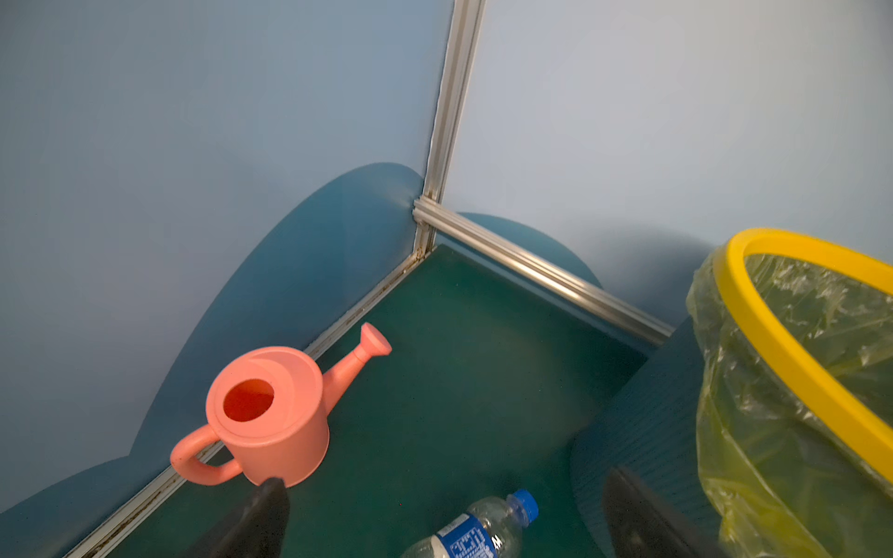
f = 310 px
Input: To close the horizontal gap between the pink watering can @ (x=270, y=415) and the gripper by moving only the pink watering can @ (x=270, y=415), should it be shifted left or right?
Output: right
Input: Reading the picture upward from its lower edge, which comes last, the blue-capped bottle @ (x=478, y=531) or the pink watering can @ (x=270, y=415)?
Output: the pink watering can
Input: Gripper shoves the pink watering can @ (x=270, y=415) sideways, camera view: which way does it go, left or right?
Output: left
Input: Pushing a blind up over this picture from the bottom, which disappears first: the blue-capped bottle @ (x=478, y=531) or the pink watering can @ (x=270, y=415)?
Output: the blue-capped bottle
